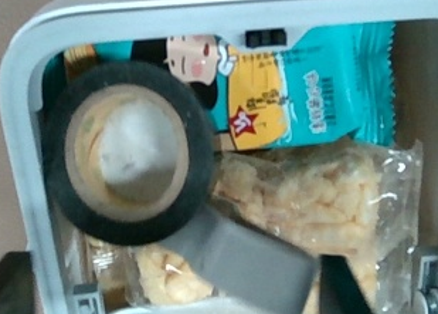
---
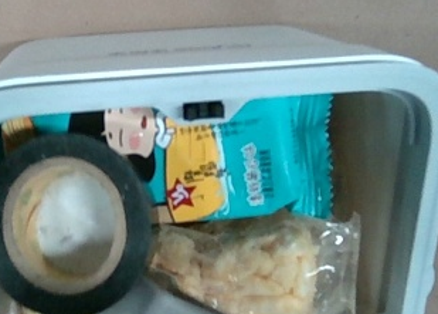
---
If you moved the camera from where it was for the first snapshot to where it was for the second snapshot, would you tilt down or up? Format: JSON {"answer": "up"}
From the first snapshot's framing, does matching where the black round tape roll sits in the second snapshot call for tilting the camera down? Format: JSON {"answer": "no"}
